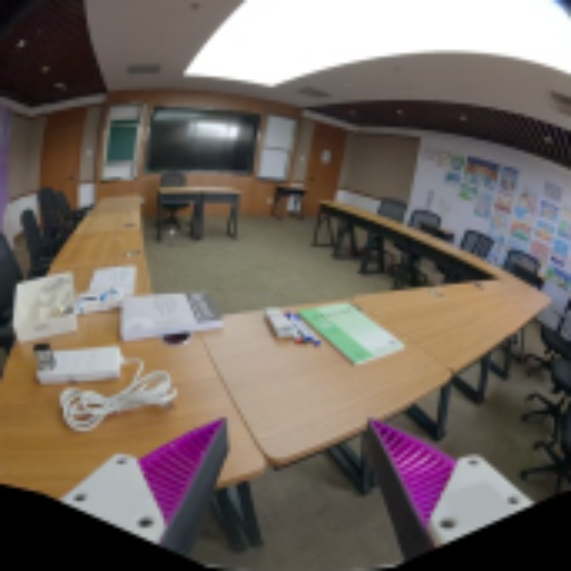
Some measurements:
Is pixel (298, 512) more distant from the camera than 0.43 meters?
Yes
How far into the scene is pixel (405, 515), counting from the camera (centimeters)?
6.7 centimeters
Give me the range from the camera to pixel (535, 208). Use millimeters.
3264 millimeters
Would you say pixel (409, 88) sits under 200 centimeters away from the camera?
No
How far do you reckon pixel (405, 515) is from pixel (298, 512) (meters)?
1.233 meters
